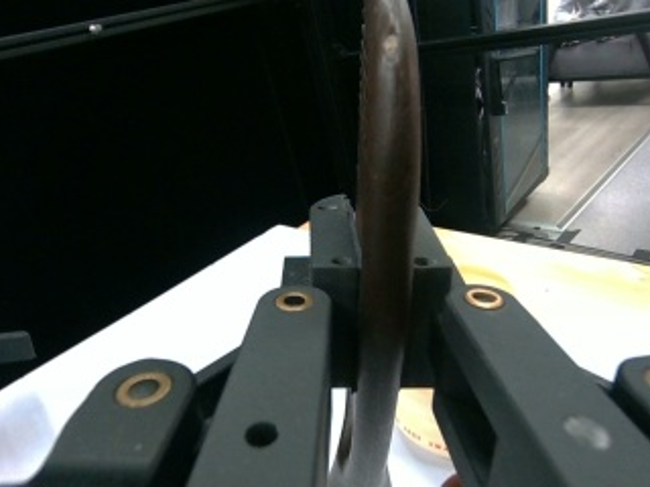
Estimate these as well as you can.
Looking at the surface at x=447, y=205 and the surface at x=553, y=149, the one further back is the surface at x=553, y=149.
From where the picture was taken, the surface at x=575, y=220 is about 6 ft away.
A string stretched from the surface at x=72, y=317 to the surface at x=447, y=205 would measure 4 ft.
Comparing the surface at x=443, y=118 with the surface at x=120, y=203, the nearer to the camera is the surface at x=120, y=203.
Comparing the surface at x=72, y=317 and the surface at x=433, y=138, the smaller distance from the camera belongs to the surface at x=72, y=317.
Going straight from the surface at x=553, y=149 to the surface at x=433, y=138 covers 5 ft.
